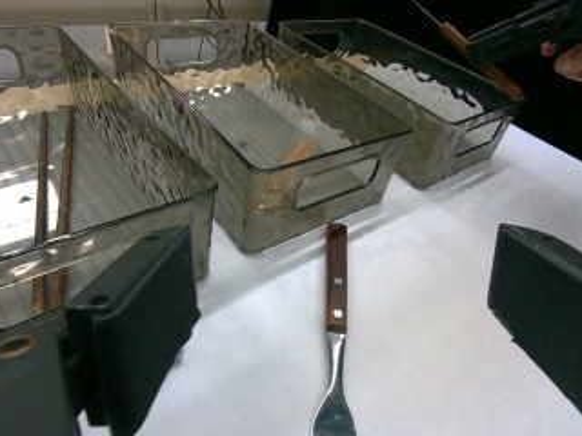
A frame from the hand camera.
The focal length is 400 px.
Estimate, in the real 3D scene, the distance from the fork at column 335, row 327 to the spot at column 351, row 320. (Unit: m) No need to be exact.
0.02

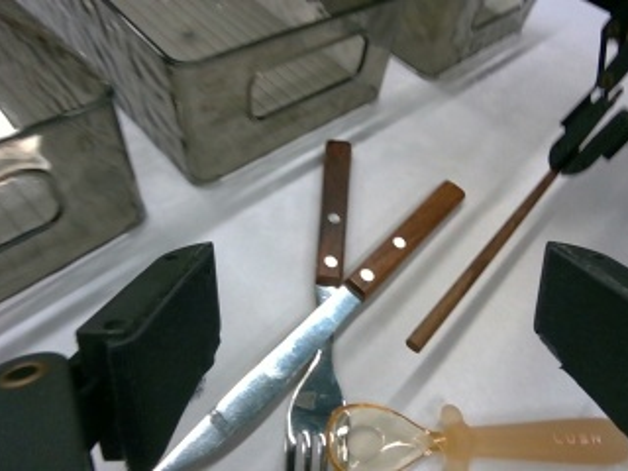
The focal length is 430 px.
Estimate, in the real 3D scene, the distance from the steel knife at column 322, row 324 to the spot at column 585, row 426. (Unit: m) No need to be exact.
0.12

